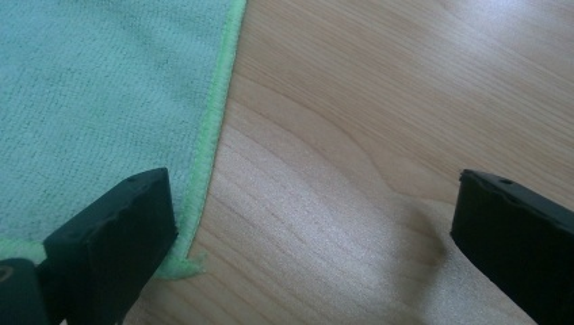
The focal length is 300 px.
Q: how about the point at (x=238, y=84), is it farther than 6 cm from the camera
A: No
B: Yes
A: B
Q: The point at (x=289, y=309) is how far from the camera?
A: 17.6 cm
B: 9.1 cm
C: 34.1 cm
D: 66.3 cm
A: B
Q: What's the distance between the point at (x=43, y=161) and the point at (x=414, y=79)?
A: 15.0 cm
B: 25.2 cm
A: A
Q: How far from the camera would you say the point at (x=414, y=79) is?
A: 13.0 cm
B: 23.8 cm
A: A
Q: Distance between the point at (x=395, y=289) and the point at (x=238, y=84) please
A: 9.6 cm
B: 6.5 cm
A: A
